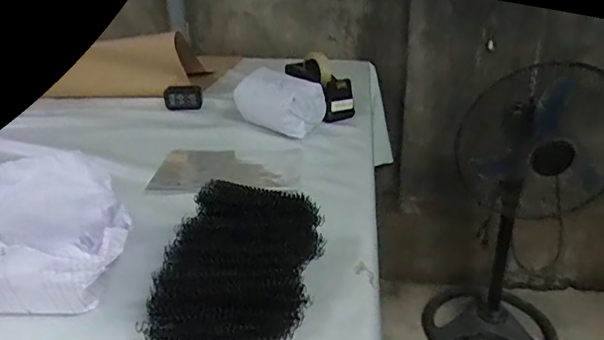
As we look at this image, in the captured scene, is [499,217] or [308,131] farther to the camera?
[499,217]

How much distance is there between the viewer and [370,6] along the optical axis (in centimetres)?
172.2

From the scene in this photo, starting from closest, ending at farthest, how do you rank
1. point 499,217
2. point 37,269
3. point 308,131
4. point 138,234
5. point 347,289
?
point 37,269, point 347,289, point 138,234, point 308,131, point 499,217

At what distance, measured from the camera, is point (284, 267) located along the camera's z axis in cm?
55.5

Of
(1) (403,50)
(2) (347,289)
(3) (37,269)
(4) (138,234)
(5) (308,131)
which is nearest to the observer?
(3) (37,269)

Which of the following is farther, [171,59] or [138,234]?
[171,59]

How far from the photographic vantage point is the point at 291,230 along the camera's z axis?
59.0cm

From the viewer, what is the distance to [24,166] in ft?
2.22

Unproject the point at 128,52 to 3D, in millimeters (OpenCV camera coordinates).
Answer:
(-453, -306, 1277)

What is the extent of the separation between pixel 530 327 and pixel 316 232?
4.453ft

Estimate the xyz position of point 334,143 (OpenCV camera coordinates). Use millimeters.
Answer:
(68, -57, 1039)

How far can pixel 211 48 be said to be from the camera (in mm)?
1902

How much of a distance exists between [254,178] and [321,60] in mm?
405

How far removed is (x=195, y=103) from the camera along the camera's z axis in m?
1.21

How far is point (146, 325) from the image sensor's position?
525 millimetres

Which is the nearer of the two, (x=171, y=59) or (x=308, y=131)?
(x=308, y=131)

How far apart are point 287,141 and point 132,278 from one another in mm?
483

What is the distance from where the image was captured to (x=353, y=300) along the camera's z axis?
23.03 inches

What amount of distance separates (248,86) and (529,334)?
4.282ft

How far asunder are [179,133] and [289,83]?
0.29 metres

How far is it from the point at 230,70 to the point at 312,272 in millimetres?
1045

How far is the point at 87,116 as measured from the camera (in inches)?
49.31

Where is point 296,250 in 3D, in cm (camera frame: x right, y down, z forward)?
(-0.7, 9.5, 58.3)
